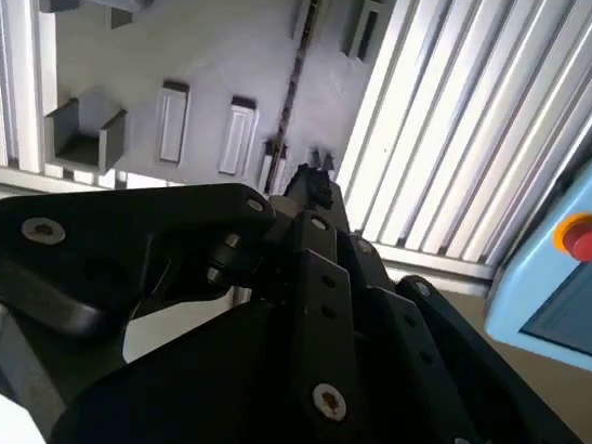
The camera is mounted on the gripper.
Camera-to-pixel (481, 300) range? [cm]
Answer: 41.0
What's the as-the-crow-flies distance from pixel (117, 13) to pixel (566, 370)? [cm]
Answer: 52.8
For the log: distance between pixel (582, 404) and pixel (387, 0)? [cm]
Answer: 50.1
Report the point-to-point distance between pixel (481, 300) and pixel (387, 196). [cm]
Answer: 15.4
